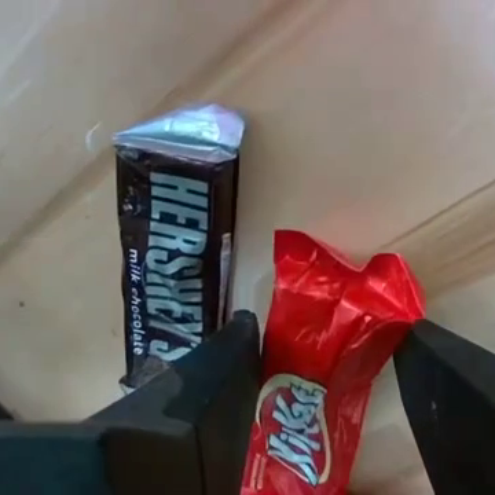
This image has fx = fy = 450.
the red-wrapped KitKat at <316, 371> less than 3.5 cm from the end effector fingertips yes
